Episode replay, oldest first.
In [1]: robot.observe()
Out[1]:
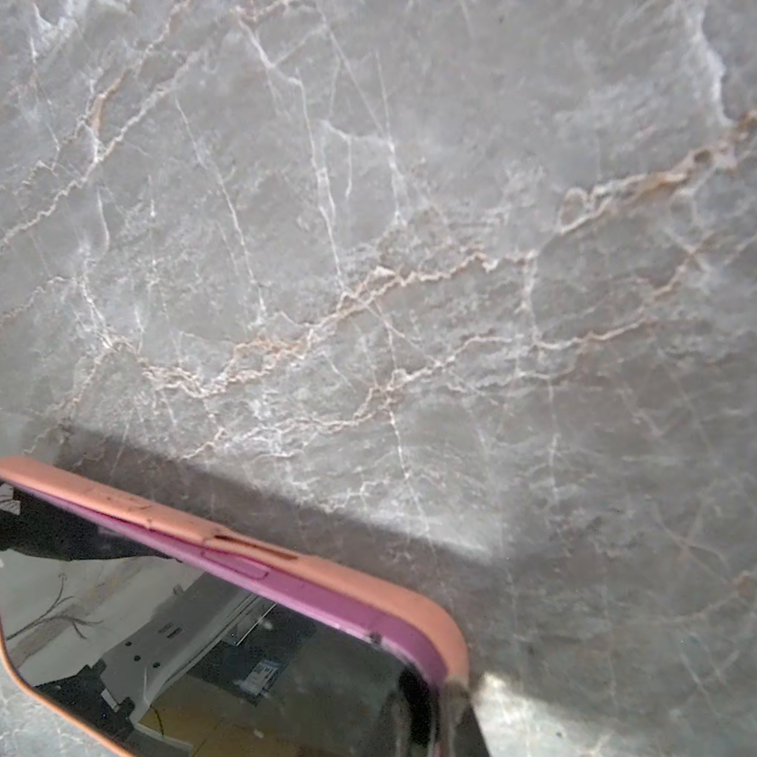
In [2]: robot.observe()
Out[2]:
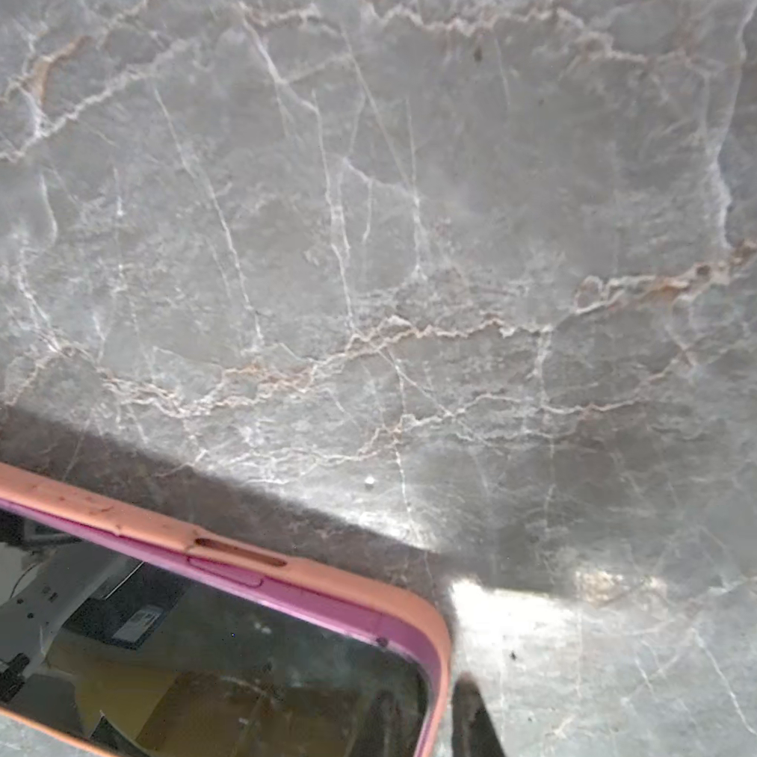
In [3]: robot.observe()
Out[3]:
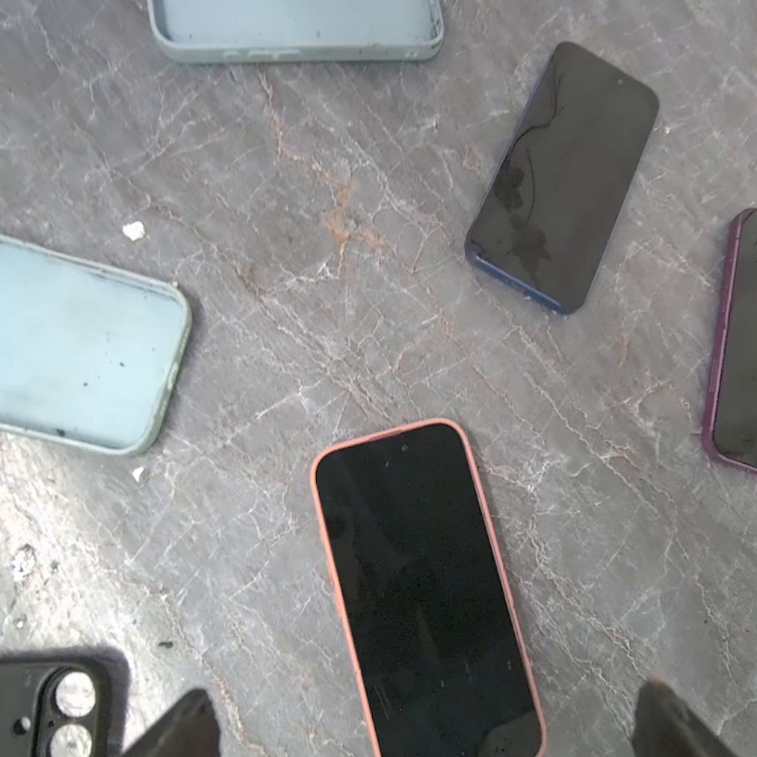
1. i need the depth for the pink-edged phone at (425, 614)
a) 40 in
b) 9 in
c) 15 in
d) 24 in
b)
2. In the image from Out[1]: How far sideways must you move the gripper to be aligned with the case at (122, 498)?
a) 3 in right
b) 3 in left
b)
